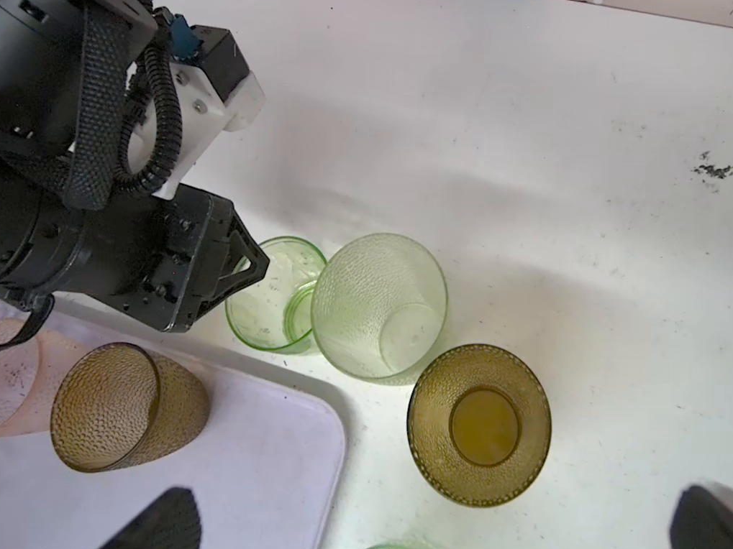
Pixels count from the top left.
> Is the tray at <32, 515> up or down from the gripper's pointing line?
down
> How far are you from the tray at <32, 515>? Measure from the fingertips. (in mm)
434
